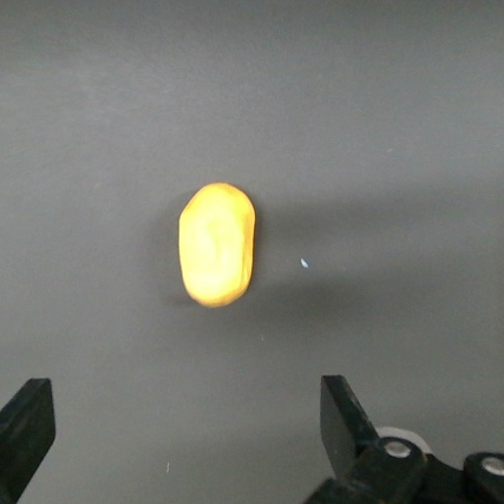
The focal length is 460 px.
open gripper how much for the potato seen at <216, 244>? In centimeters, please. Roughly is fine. That'd be about 6 cm.
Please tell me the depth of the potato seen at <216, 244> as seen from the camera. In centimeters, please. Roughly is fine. 33 cm.
